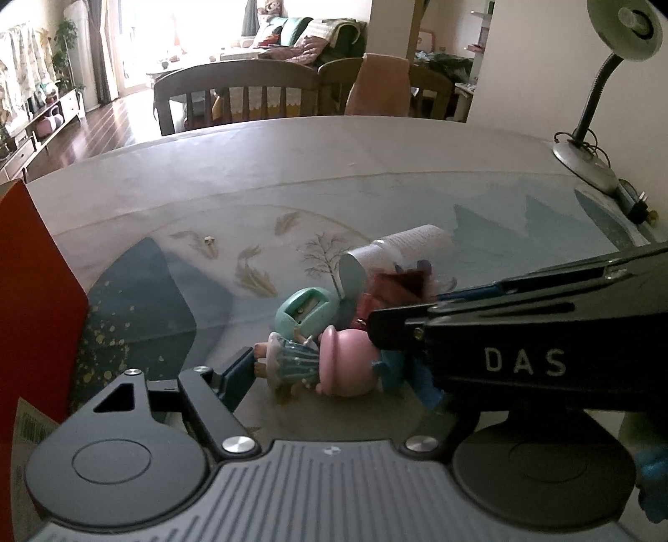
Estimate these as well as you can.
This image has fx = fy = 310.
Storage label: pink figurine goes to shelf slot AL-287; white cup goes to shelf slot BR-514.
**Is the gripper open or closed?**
The gripper is open.

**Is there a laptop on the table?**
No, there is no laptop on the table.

**If I'm looking through this camera, how far away is the point at 356,280?**
183 mm

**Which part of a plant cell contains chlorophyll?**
The chloroplasts

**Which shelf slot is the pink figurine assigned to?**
The pink figurine is assigned to shelf slot AL-287.

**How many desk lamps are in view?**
There is one desk lamp in view.

